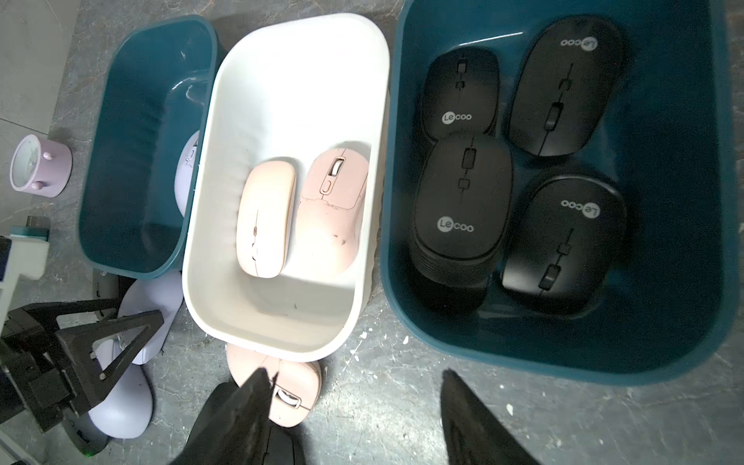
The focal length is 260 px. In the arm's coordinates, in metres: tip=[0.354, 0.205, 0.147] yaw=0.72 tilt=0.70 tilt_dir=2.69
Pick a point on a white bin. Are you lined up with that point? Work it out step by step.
White bin: at (300, 84)
Going straight down, the gripper lands at: (409, 323)
Offset right in the image ≈ -0.094 m
Offset up in the image ≈ 0.209 m
Image right, in the arm's axes = (cos(yaw), sin(yaw)) = (cos(0.72), sin(0.72)) = (0.752, 0.659)
Image up, in the arm's axes = (-sin(yaw), cos(yaw)) = (-0.659, 0.752)
Move = offset right · image right + offset up · image up = -0.094 · (0.752, 0.659) + 0.209 · (-0.659, 0.752) = (-0.208, 0.095) m
Target = tip + move = (0.354, 0.205) + (-0.208, 0.095) = (0.146, 0.300) m
Length of the move = √((-0.208)² + 0.095²) = 0.229 m
Lined up (within 0.02 m)? 0.229 ≥ 0.02, so no
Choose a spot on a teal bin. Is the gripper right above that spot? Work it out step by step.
Teal bin: at (657, 322)
Going straight down, the gripper lands at: (409, 323)
Offset right in the image ≈ 0.139 m
Offset up in the image ≈ 0.014 m
Image right, in the arm's axes = (cos(yaw), sin(yaw)) = (cos(0.72), sin(0.72)) = (0.752, 0.659)
Image up, in the arm's axes = (-sin(yaw), cos(yaw)) = (-0.659, 0.752)
Move = offset right · image right + offset up · image up = 0.139 · (0.752, 0.659) + 0.014 · (-0.659, 0.752) = (0.095, 0.102) m
Target = tip + move = (0.354, 0.205) + (0.095, 0.102) = (0.449, 0.307) m
Length of the move = √(0.095² + 0.102²) = 0.139 m
Lined up (within 0.02 m)? 0.139 ≥ 0.02, so no
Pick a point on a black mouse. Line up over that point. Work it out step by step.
Black mouse: at (574, 59)
Going straight down, the gripper lands at: (409, 323)
Offset right in the image ≈ 0.121 m
Offset up in the image ≈ 0.171 m
Image right, in the arm's axes = (cos(yaw), sin(yaw)) = (cos(0.72), sin(0.72)) = (0.752, 0.659)
Image up, in the arm's axes = (-sin(yaw), cos(yaw)) = (-0.659, 0.752)
Move = offset right · image right + offset up · image up = 0.121 · (0.752, 0.659) + 0.171 · (-0.659, 0.752) = (-0.022, 0.208) m
Target = tip + move = (0.354, 0.205) + (-0.022, 0.208) = (0.332, 0.413) m
Length of the move = √((-0.022)² + 0.208²) = 0.209 m
Already lined up (within 0.02 m)? 0.209 ≥ 0.02, so no
